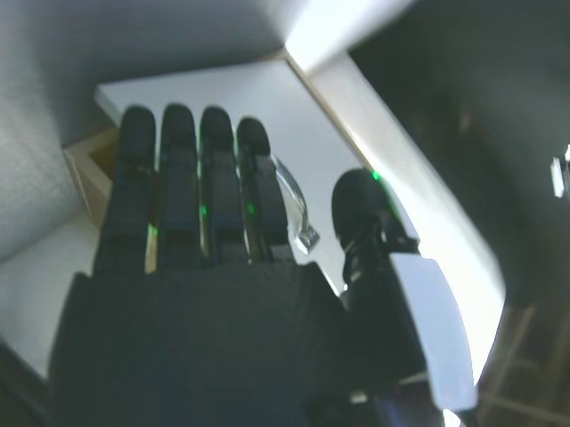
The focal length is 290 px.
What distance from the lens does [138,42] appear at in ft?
0.632

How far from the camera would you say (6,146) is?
18.8 cm

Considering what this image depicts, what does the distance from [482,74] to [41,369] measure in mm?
1019

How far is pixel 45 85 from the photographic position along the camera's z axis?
168 mm

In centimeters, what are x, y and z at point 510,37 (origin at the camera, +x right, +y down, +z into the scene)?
(49.6, -42.5, 58.8)

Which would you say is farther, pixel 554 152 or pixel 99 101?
pixel 554 152

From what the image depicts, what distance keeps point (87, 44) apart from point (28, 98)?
0.051m

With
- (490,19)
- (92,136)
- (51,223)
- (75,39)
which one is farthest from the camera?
(490,19)

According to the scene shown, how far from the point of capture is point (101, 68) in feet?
0.624

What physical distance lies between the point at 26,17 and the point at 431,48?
0.813 meters

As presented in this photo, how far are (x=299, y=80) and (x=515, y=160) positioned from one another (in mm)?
678

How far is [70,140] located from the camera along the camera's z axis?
24.0cm

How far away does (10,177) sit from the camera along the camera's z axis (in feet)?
0.721

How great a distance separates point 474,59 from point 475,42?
0.037 meters

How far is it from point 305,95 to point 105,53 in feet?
0.933

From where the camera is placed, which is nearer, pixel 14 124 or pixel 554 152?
pixel 14 124

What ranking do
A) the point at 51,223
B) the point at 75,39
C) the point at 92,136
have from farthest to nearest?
the point at 51,223, the point at 92,136, the point at 75,39

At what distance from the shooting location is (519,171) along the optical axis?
741 mm

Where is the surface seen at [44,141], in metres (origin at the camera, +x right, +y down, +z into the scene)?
(-0.192, -0.070, 0.215)

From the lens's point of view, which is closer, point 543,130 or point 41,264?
point 41,264

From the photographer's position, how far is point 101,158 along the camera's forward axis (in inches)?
10.36

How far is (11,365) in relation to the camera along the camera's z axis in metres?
0.332

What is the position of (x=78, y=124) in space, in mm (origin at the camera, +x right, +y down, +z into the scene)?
(-172, -88, 227)
